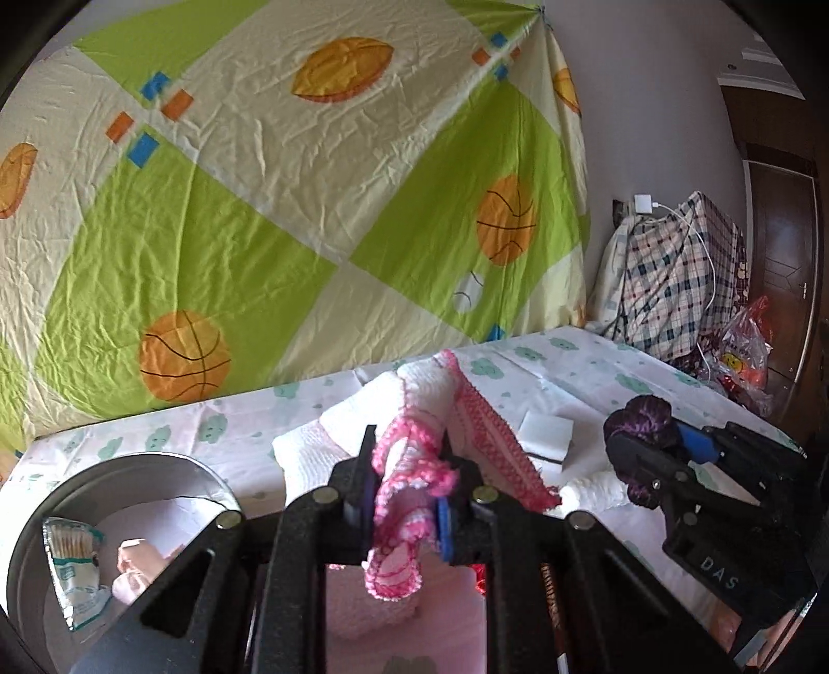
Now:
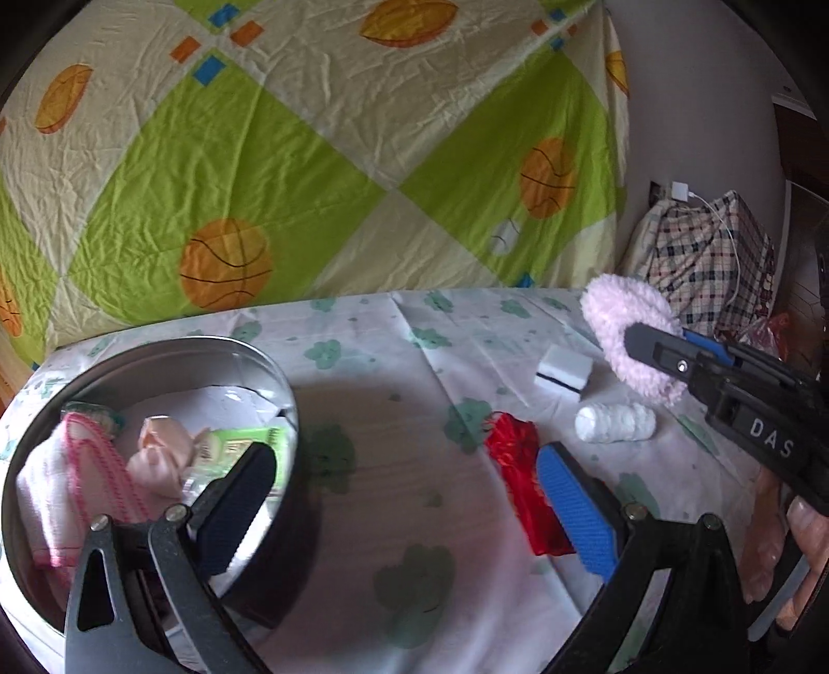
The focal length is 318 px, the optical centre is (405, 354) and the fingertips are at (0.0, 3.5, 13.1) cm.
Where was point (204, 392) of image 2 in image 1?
[175, 503]
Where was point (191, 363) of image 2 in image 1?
[156, 476]
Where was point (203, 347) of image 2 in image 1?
[162, 463]
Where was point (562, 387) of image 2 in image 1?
[542, 460]
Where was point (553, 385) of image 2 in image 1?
[532, 459]
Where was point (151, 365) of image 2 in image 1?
[119, 478]
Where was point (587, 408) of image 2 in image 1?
[569, 486]
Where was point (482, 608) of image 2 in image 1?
out of view
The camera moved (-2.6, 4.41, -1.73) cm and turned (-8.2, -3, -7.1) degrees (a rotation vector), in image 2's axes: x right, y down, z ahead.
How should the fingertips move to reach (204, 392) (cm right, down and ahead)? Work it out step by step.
Match in image 1: (175, 503)
Lens distortion: too large to triangulate
Depth ≈ 26.3 cm
Right of the camera ≈ -19.5 cm
Down from the camera ≈ 3.6 cm
From the fingertips = (right, down, depth) − fingertips = (-19.5, 3.6, 26.3) − (0.0, 3.5, 13.1) = (-19.5, 0.1, 13.2) cm
Would the fingertips close on that exact spot? no
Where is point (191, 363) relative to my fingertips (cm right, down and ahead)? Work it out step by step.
Match in image 1: (156, 476)
Lens distortion: too large to triangulate
Depth ≈ 25.1 cm
Right of the camera ≈ -20.2 cm
Down from the camera ≈ 0.9 cm
From the fingertips = (right, down, depth) − fingertips = (-20.2, 0.9, 25.1) − (0.0, 3.5, 13.1) = (-20.2, -2.6, 12.0) cm
Would the fingertips close on that exact spot? no
